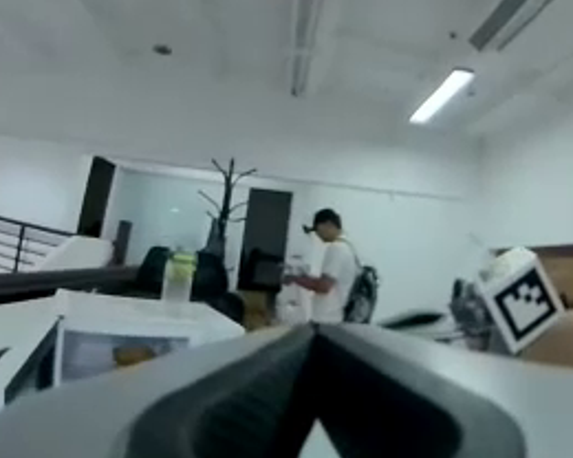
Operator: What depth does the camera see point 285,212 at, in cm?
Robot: 612.6 centimeters
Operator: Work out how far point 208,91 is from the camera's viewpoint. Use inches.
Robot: 184.7 inches
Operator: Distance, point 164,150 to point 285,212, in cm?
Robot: 245.2 centimeters
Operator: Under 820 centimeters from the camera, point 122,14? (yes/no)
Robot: Yes
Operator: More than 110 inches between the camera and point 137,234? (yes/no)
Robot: Yes
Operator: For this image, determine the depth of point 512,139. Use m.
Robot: 4.042 meters
